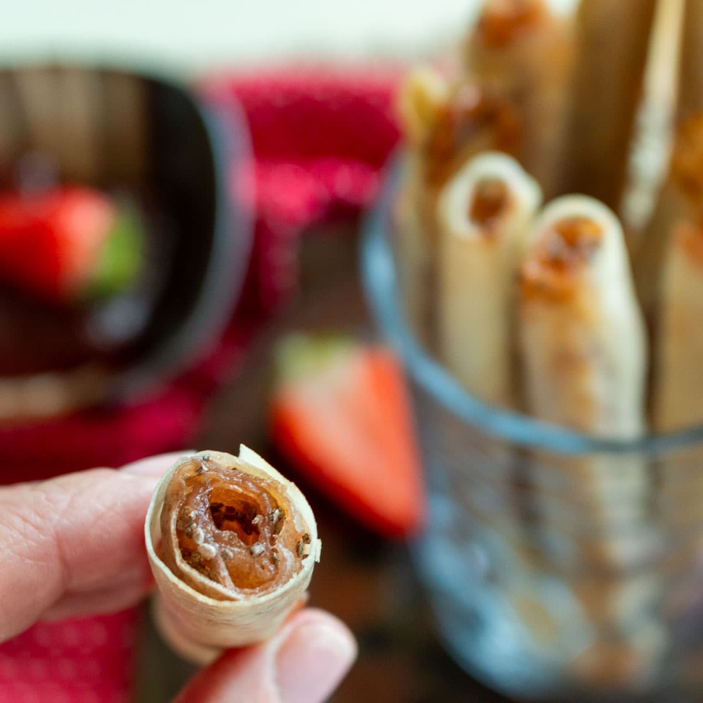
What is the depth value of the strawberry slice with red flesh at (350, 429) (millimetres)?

248 millimetres

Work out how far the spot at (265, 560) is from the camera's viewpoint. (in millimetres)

125 millimetres

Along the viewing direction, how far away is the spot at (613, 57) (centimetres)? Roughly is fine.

18 centimetres

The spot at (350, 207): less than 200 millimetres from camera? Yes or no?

no

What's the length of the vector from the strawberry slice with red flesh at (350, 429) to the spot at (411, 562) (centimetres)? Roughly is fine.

3 centimetres

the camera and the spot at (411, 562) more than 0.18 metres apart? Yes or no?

yes

